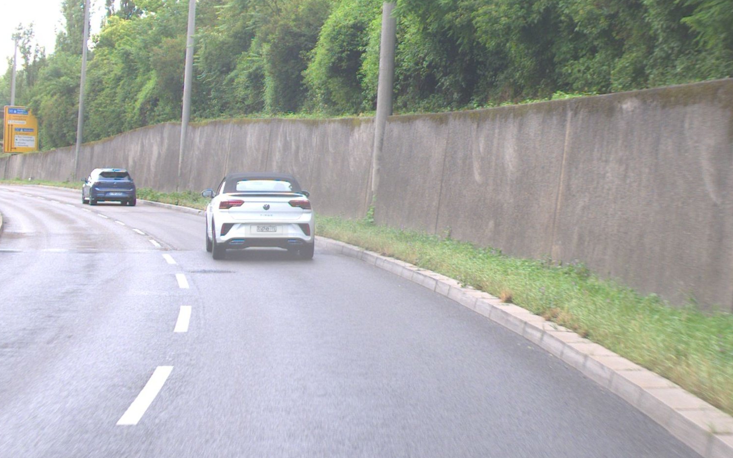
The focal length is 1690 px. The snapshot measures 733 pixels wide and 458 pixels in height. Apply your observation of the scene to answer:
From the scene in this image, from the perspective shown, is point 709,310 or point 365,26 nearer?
point 709,310

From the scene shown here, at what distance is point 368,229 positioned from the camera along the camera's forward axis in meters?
33.2

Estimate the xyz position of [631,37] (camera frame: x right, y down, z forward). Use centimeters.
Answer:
(380, -273, 2402)

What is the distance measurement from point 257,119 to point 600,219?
39.1 meters

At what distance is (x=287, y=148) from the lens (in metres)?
52.7

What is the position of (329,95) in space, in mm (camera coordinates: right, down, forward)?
(-1201, -4331, 55017)

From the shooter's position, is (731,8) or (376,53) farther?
(376,53)

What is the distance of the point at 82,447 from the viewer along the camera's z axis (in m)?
9.71

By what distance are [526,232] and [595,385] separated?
12178 millimetres

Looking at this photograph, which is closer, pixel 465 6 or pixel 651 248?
pixel 651 248

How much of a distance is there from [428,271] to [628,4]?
15.4ft

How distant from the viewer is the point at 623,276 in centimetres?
1879

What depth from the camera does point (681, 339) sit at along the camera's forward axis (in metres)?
12.5

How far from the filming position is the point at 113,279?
2364 centimetres

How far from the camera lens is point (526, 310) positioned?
57.1ft

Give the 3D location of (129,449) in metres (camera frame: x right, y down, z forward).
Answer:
(-1.36, 1.25, 9.69)

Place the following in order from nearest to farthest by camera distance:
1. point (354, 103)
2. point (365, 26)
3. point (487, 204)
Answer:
point (487, 204) → point (365, 26) → point (354, 103)

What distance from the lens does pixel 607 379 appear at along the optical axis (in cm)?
1252

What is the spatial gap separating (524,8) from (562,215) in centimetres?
650

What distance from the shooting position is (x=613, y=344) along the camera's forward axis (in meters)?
13.7

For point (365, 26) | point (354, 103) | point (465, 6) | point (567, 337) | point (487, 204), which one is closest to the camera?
point (567, 337)

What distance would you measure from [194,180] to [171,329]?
5378 cm

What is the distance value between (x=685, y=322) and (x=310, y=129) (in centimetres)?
3545
